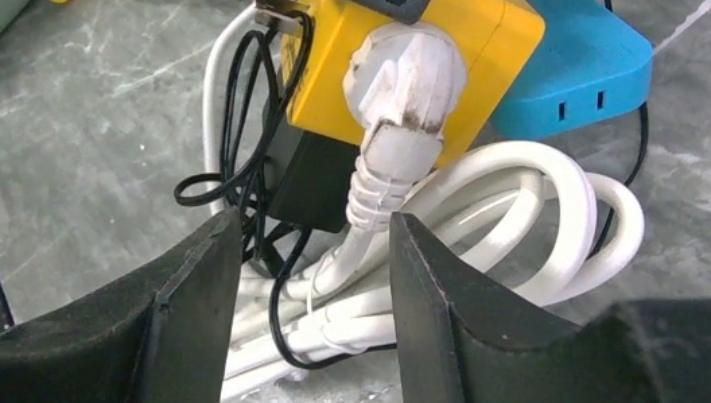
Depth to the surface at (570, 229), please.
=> 153 mm
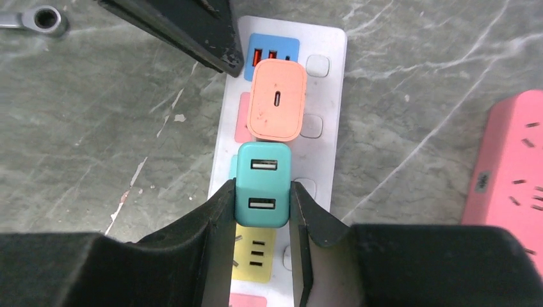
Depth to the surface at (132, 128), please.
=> 206 mm
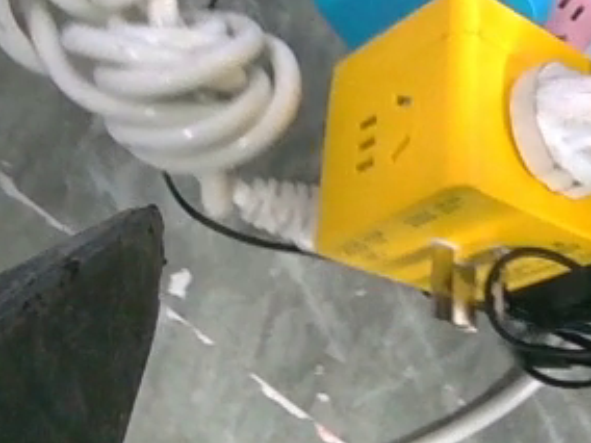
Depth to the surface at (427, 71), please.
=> 216 mm
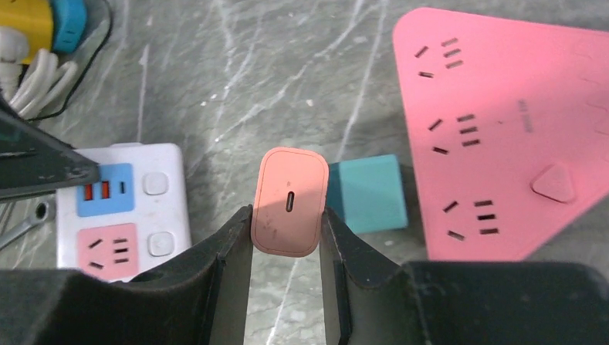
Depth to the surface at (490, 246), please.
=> 149 mm
